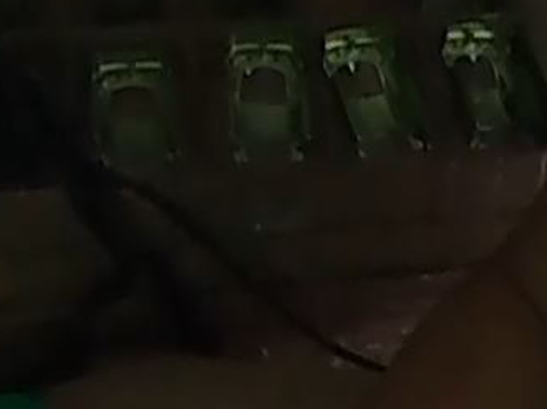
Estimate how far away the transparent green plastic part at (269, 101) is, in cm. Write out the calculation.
Edge pixels: (260, 39), (266, 161)
Actual size ≈ 8.1 cm
Size in pixels = sqrt((266 - 260)^2 + (161 - 39)^2) = 122 px
Focal length ≈ 1020 px
Distance from the camera = focal length * actual size / size in pixels = 1020 * 8.1 / 122 = 67.7 cm
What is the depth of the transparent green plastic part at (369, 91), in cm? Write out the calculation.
Edge pixels: (347, 27), (399, 151)
Actual size ≈ 9.2 cm
Size in pixels = sqrt((399 - 347)^2 + (151 - 27)^2) = 134 px
Distance from the camera = focal length * actual size / size in pixels = 1020 * 9.2 / 134 = 70.0 cm
